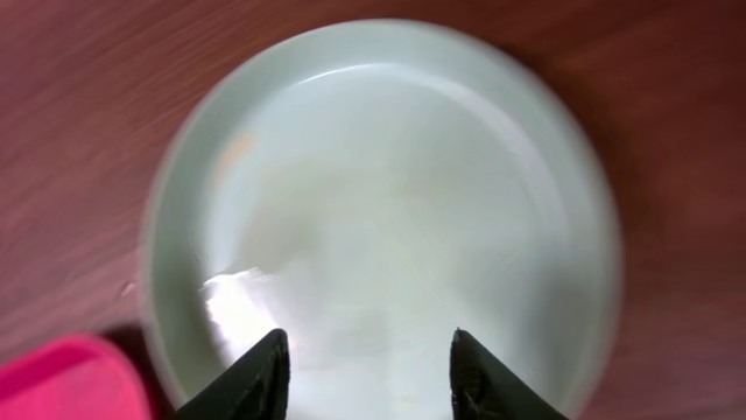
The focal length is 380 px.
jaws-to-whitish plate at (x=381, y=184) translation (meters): right: 0.00 / up: 0.01 / forward: 0.08
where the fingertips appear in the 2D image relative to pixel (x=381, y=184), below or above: below
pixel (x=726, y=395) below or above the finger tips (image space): below
